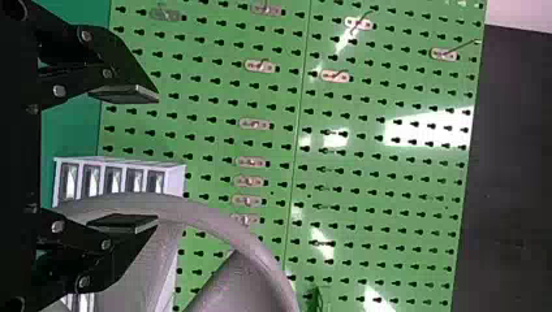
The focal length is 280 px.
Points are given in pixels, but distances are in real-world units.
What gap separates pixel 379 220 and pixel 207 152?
1.633 ft

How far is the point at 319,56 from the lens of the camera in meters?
0.742

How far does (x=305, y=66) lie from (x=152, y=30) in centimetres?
39.5

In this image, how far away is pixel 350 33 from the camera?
74.5cm

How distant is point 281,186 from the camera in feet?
2.500

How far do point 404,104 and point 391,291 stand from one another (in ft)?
1.710

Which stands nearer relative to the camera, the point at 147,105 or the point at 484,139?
the point at 147,105

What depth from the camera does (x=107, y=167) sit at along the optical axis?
22.17 inches

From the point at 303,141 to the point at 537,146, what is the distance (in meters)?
0.755

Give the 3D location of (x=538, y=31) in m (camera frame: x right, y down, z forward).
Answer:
(0.804, -0.386, 0.854)

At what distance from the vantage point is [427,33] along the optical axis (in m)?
0.768

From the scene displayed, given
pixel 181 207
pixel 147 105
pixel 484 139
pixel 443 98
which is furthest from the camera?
pixel 484 139

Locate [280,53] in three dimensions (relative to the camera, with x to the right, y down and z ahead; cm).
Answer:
(1.4, -27.1, 73.0)

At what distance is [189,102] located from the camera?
0.712m

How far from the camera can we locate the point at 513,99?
0.856m

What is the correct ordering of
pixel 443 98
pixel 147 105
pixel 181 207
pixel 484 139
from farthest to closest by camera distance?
pixel 484 139 → pixel 443 98 → pixel 147 105 → pixel 181 207

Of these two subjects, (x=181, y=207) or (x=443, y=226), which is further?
(x=443, y=226)

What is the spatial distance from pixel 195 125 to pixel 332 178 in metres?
0.384

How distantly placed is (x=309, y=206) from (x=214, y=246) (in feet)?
0.886

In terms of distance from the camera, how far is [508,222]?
87.8 centimetres

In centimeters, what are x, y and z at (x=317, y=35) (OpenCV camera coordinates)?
(11.1, -32.7, 74.9)

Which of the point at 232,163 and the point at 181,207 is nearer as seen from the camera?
the point at 181,207

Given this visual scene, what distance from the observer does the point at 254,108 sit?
2.382 feet
